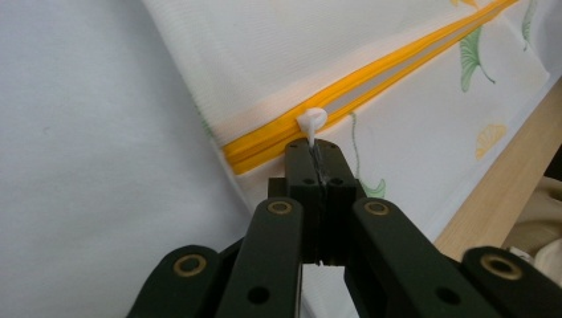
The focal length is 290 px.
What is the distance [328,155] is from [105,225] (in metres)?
0.088

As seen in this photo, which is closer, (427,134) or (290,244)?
(290,244)

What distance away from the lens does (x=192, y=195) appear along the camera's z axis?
0.412 feet

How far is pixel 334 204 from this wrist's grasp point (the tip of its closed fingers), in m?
0.031

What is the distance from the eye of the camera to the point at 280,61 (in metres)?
0.136

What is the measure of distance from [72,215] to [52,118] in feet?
0.119

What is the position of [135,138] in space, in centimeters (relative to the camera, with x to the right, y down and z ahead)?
(-6.0, -0.8, 11.7)

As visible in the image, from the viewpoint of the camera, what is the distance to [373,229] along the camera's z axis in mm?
65

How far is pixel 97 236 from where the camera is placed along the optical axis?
0.108 metres

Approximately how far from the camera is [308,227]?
8.3 centimetres

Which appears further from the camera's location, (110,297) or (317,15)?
(317,15)

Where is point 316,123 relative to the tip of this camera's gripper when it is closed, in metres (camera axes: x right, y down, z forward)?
(0.006, -0.018, 0.016)

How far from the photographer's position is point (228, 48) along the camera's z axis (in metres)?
0.117

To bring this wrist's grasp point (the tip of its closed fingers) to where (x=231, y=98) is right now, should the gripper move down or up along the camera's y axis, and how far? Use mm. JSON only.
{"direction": "up", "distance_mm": 26}

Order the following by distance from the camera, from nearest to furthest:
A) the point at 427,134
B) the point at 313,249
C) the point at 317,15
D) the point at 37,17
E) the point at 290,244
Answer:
the point at 290,244, the point at 313,249, the point at 37,17, the point at 317,15, the point at 427,134

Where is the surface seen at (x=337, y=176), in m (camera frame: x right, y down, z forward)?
(0.017, 0.005, 0.087)

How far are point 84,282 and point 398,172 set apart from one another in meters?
0.169

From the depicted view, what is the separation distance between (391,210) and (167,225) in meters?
0.090

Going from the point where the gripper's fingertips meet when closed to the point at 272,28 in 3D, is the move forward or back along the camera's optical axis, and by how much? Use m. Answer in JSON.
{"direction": "forward", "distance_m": 0.024}

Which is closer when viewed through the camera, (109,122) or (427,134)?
(109,122)

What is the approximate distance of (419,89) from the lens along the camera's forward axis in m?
0.196

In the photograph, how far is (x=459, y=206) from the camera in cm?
21.7

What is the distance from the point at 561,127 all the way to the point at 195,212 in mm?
430

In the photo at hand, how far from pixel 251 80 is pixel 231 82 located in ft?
0.035

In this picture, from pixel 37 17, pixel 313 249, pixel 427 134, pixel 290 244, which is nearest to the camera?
pixel 290 244

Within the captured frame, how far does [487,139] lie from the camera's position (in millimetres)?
234

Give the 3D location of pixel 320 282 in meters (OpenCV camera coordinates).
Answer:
(0.019, 0.062, 0.144)
